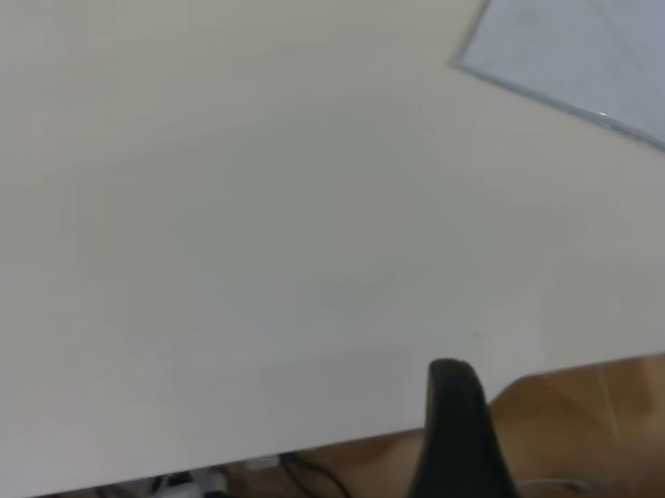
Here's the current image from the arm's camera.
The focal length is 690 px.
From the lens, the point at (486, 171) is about 0.555 meters away.
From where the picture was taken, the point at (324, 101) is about 0.580 meters away.
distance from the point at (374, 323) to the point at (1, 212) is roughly 0.314 meters
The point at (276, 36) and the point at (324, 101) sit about 0.074 meters from each other.
